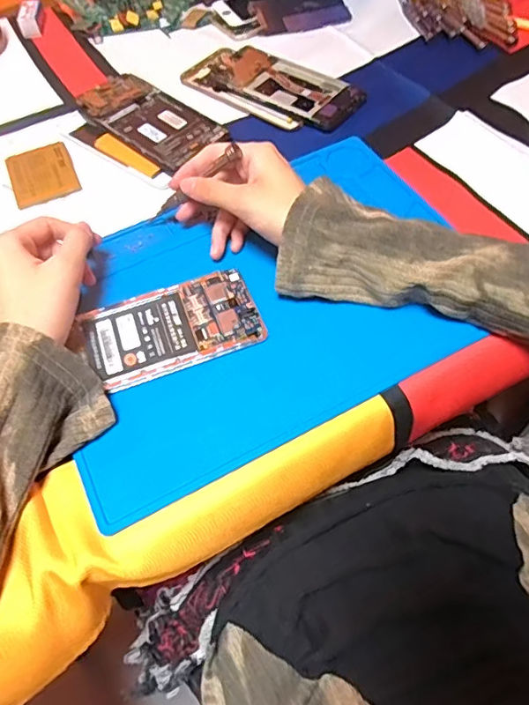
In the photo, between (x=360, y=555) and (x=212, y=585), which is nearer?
(x=360, y=555)

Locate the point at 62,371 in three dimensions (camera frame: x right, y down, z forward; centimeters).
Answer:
(-12.6, 1.2, 32.0)

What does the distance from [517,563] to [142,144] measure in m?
0.45

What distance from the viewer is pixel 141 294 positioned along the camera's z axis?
0.38 metres

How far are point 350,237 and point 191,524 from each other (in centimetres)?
20.7

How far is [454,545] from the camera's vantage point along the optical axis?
333 mm

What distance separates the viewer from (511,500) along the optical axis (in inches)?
14.63

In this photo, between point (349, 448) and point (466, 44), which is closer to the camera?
point (349, 448)

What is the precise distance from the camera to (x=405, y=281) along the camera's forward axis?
1.102 feet

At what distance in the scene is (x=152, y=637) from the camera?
1.423 feet

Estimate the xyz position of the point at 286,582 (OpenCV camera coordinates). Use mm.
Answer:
(14, 153, 342)

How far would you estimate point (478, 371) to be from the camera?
13.79 inches

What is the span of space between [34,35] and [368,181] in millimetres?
462

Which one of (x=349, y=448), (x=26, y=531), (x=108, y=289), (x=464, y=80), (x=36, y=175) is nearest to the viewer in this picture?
(x=26, y=531)

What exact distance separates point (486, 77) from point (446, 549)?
45.8 centimetres

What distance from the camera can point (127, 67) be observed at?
57.1 centimetres

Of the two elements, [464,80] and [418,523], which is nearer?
[418,523]

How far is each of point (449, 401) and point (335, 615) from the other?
0.514ft

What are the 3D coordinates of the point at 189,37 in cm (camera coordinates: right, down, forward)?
(-8.5, -36.0, 58.7)

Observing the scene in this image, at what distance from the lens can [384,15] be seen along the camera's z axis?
0.58 meters

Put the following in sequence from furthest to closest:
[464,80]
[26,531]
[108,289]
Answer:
[464,80]
[108,289]
[26,531]

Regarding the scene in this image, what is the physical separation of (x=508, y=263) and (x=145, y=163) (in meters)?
0.32

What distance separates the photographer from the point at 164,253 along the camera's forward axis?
41.1 centimetres
